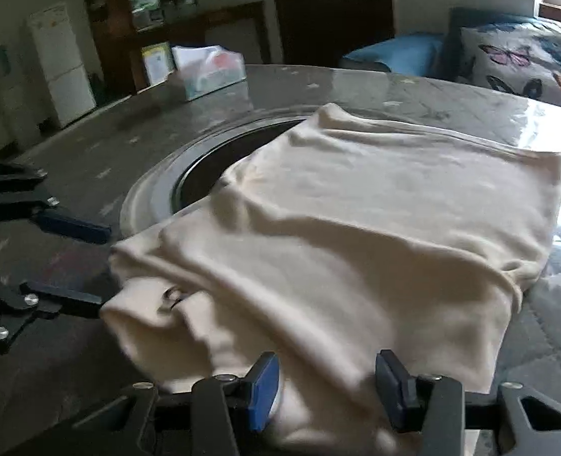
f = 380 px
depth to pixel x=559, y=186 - 9.8 in
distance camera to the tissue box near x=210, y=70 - 24.3 in
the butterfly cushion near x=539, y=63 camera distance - 43.6 in
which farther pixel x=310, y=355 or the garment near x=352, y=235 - the garment near x=352, y=235
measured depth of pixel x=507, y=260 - 7.6 in
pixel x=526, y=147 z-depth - 13.0 in
